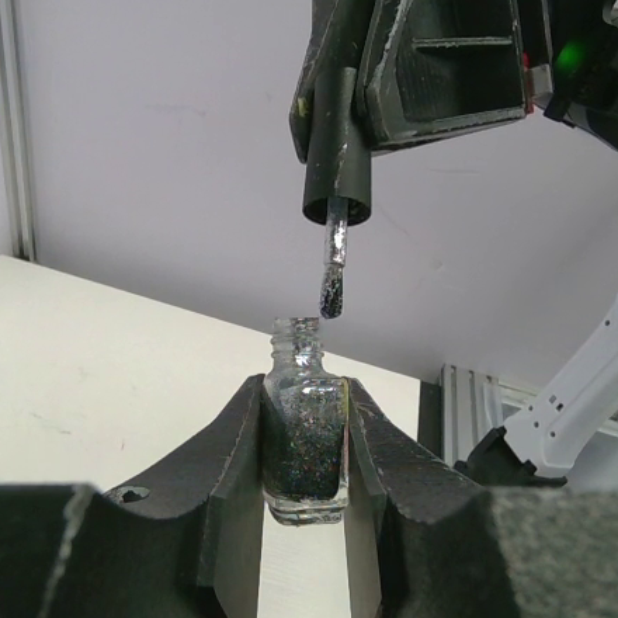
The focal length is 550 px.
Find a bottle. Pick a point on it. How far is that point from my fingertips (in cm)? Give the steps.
Where the fingertips would meet: at (304, 389), depth ≈ 14.9 cm
Bottle: at (305, 400), depth ≈ 12.1 cm
Forward = object depth − fingertip depth = 12.1 − 14.9 = -2.8 cm
Right of the fingertips ≈ 0.0 cm
Down from the fingertips ≈ -0.1 cm
Total distance = √(forward² + right² + down²) = √((-2.8)² + 0.0² + (-0.1)²) = 2.8 cm
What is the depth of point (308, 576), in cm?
55.6
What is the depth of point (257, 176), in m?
0.79
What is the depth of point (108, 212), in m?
0.87
